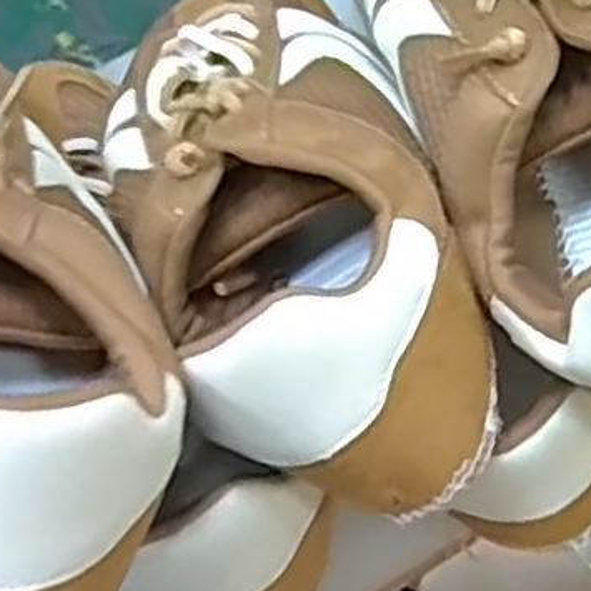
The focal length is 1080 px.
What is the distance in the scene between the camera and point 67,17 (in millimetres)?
540

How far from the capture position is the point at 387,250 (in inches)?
10.70

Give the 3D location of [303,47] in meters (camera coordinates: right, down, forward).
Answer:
(0.003, -0.079, 0.344)

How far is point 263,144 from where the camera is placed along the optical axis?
0.300 meters

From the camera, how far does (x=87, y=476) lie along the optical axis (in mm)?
223

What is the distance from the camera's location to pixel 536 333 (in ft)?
0.899

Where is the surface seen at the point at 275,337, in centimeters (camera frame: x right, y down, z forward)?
(-0.5, 1.0, 26.1)

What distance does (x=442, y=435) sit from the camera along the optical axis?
0.923 feet

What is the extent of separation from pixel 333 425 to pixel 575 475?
0.096 metres

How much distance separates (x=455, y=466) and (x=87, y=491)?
0.105 meters

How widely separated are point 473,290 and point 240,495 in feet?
0.291

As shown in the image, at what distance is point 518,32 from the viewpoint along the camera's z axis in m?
0.282

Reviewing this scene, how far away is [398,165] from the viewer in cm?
28.7

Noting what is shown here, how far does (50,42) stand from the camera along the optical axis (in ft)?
1.749

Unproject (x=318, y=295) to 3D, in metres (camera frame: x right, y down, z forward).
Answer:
(0.006, 0.000, 0.263)

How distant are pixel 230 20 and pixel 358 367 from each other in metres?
0.158

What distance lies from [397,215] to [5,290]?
0.106m
